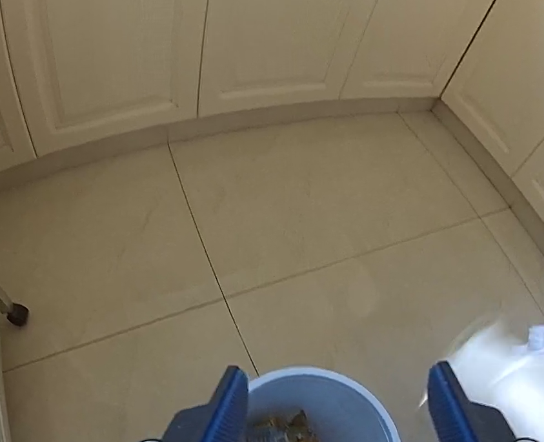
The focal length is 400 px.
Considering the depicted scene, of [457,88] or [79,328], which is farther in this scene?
[457,88]

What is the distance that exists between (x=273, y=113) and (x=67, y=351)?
2.695 feet

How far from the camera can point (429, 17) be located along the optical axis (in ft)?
3.23

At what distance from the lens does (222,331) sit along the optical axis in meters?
0.78

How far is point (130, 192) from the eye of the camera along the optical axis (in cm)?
94.7

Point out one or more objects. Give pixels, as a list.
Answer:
- cup [539,395]

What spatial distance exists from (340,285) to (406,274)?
18.1 centimetres

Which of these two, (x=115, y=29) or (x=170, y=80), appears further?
(x=170, y=80)

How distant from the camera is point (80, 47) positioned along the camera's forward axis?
714 millimetres

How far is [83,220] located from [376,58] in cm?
89.9

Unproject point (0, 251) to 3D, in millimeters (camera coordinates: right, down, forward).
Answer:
(-663, 47, 798)

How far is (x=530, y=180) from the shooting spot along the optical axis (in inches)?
40.89

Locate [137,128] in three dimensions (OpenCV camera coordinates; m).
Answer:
(-0.349, -0.243, 0.967)

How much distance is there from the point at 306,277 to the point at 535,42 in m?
0.95

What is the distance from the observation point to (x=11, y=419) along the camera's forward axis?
592 millimetres

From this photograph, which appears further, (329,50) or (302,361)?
(329,50)

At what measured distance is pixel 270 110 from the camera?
3.643ft

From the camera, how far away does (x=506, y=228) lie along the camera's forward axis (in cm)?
108.9
